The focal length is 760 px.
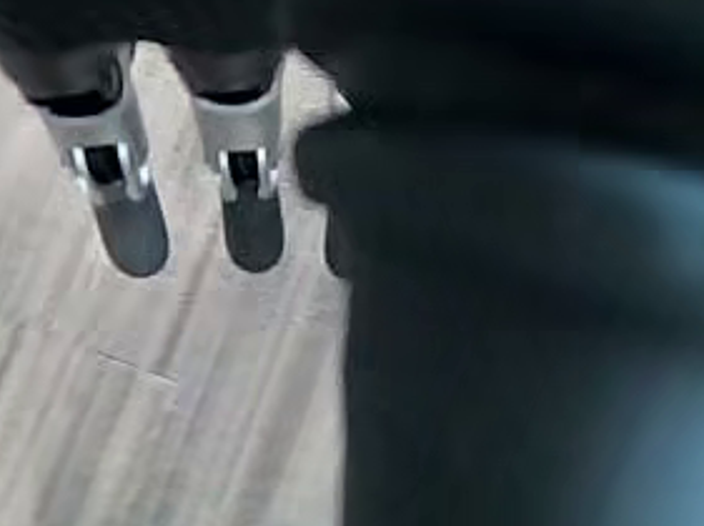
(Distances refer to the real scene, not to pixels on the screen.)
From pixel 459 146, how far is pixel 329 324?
0.538 metres

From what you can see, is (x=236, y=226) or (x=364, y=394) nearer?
(x=364, y=394)

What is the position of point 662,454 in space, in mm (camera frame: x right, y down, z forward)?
(25, 15, 62)

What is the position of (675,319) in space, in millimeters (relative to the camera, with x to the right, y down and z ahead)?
(24, 4, 60)

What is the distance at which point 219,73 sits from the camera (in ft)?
0.410

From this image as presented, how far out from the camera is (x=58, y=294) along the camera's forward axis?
60.5 centimetres

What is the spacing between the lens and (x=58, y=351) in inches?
23.50

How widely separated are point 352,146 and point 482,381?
0.94 inches

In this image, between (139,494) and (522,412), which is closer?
(522,412)

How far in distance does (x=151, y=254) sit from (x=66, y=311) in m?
0.468

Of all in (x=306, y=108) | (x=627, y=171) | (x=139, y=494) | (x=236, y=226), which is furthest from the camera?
(x=306, y=108)

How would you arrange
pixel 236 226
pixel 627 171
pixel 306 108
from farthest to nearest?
1. pixel 306 108
2. pixel 236 226
3. pixel 627 171

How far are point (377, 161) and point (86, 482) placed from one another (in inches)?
23.07

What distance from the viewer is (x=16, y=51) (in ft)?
0.316

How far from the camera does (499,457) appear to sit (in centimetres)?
6.6

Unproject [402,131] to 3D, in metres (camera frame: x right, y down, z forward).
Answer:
(0.004, -0.011, 0.067)

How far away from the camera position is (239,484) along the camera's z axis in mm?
579

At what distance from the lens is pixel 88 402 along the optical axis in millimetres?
590

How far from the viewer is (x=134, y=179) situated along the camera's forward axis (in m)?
0.151

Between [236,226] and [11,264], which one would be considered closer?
[236,226]

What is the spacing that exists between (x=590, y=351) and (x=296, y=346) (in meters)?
0.540

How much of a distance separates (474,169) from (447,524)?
0.032 m

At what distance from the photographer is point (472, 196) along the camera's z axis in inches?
2.44
